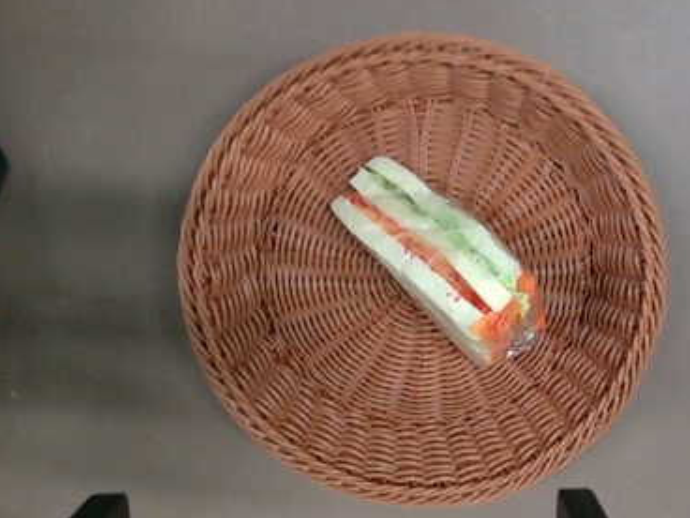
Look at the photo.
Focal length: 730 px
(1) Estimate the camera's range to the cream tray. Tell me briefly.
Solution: No cream tray in view, so I can't say.
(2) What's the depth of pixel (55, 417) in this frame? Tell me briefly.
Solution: I'd estimate 21.9 inches.
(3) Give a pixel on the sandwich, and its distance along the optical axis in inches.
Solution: (435, 258), 15.1 inches
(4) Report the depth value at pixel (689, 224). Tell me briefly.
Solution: It's 18.0 inches away.
